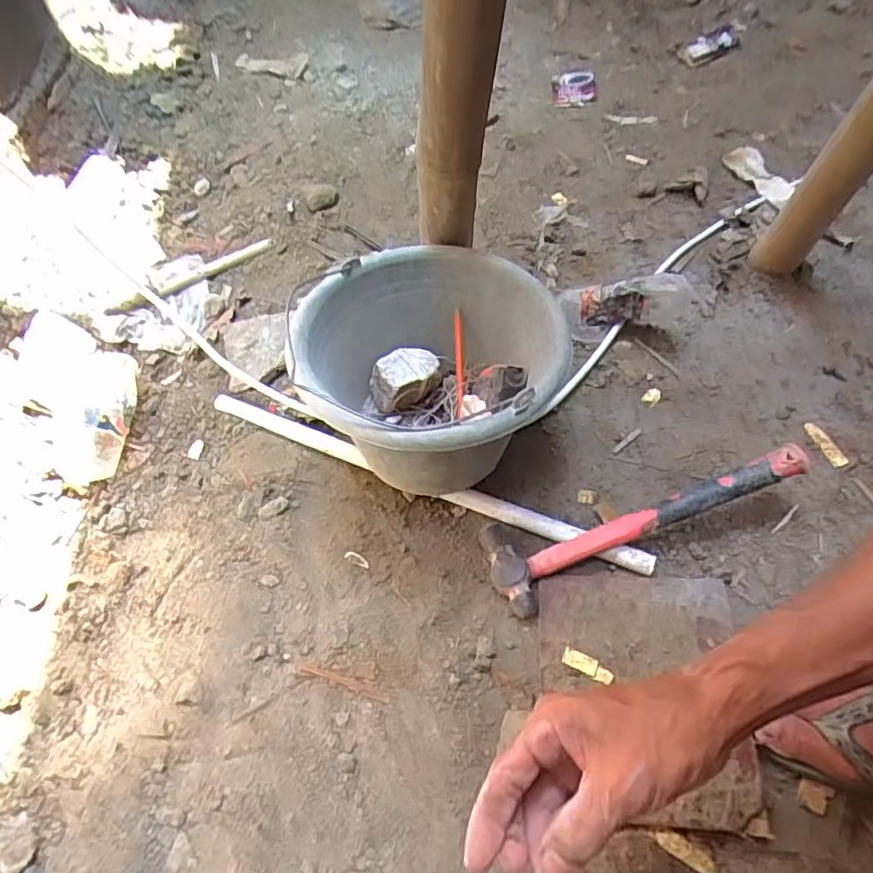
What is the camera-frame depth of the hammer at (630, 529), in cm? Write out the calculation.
Opposite edges: (492, 582), (807, 469)
Real size across the view ~ 32.7 cm
Size in pixels = sqrt((807 - 492)**2 + (582 - 469)**2) = 335 px
Focal length ~ 620 px
Distance from the camera = focal length * real size / size in pixels = 620 * 32.7 / 335 = 60.5 cm
